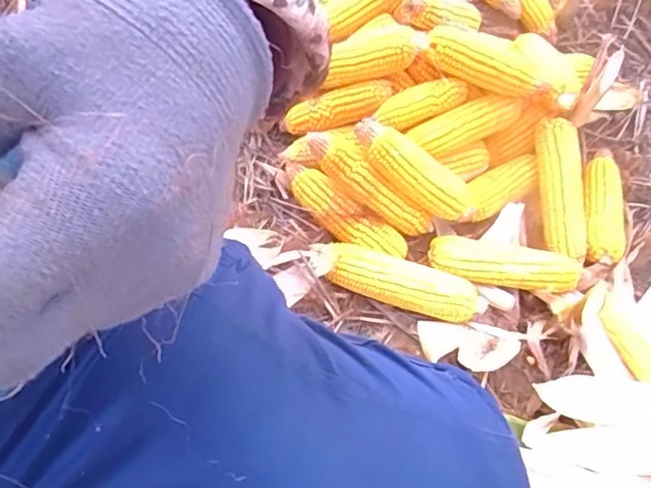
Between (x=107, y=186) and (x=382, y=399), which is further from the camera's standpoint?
(x=382, y=399)

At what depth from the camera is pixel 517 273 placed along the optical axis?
2.370ft

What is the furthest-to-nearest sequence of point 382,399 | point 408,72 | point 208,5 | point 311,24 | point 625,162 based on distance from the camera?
point 625,162
point 408,72
point 382,399
point 311,24
point 208,5

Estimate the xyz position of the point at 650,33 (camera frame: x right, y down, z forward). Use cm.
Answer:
(58.5, -37.9, 101.3)

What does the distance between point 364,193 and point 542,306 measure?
274 millimetres

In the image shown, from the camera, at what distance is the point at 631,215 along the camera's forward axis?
841 millimetres

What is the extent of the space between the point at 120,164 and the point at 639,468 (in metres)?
0.653

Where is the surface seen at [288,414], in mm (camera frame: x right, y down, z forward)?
(-17, 78, 259)

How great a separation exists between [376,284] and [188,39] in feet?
1.833

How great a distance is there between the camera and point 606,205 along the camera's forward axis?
2.713ft

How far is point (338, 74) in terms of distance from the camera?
30.52 inches

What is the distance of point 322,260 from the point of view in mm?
700

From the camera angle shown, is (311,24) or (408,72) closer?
(311,24)

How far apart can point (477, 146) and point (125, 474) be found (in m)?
0.648

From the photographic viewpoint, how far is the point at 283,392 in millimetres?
265

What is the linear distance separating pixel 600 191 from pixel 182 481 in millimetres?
767

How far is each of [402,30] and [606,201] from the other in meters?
0.388

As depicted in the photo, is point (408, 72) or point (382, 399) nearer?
point (382, 399)

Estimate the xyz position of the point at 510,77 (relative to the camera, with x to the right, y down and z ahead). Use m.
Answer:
(0.249, -0.223, 0.757)

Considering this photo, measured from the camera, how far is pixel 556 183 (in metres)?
0.799

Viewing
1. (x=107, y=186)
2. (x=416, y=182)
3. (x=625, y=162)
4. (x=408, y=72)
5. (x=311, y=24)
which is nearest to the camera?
(x=107, y=186)

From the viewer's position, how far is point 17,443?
0.866 ft

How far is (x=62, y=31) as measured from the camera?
14.0 cm
